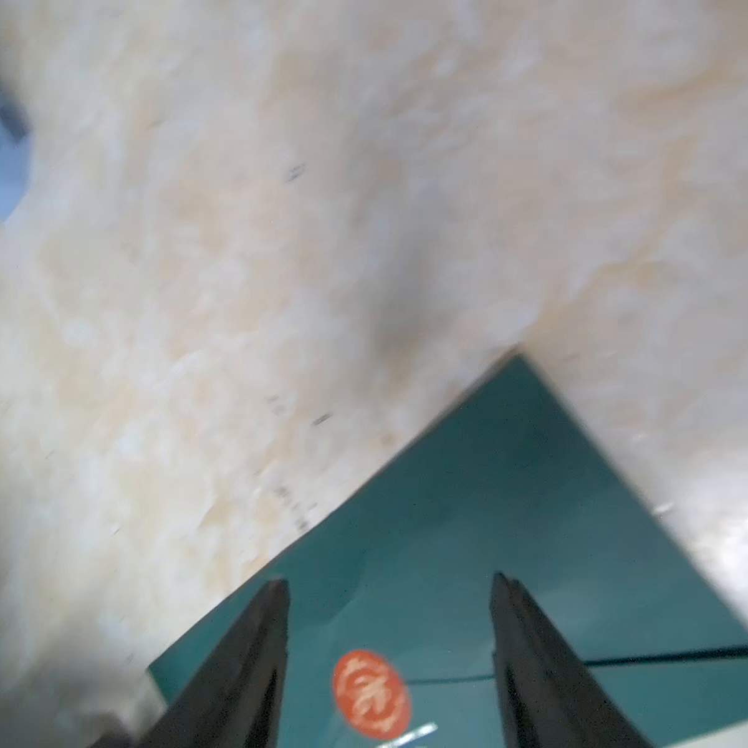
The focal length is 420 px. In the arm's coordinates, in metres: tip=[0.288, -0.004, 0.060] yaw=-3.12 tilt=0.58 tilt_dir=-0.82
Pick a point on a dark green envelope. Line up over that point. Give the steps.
Dark green envelope: pixel (502, 494)
Where the gripper would land: (439, 518)
Gap right in the picture ≈ 0.020 m
Gap up in the picture ≈ 0.011 m
Picture right, in the arm's axes = (cos(yaw), sin(yaw)) = (cos(-3.12), sin(-3.12)) = (-1.000, -0.022)
Picture up, in the arm's axes = (-sin(yaw), cos(yaw)) = (0.022, -1.000)
Move = gap right * picture right + gap up * picture up = 0.020 * (-1.000, -0.022) + 0.011 * (0.022, -1.000) = (-0.020, -0.011) m
Target = tip + move = (0.288, -0.004) + (-0.020, -0.011) = (0.268, -0.015) m
Distance to move = sqrt((-0.020)^2 + (-0.011)^2) = 0.023 m
Lined up before the move (within 0.02 m)? 0.023 >= 0.02, so no
